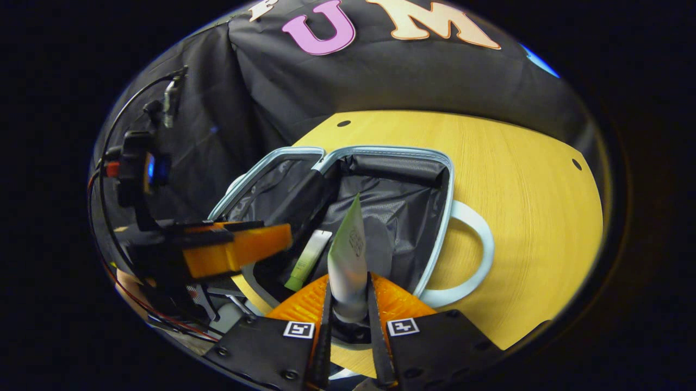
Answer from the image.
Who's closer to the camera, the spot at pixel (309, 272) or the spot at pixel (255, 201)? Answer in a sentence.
It looks like the spot at pixel (309, 272) is nearer.
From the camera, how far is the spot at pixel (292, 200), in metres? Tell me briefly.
Roughly 0.252 metres from the viewpoint.
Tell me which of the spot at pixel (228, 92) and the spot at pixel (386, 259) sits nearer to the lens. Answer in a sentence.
The spot at pixel (386, 259) sits closer.
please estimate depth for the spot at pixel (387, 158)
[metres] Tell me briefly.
Around 0.265 metres.
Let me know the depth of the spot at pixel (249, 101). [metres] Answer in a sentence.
It's roughly 0.600 metres from the lens.
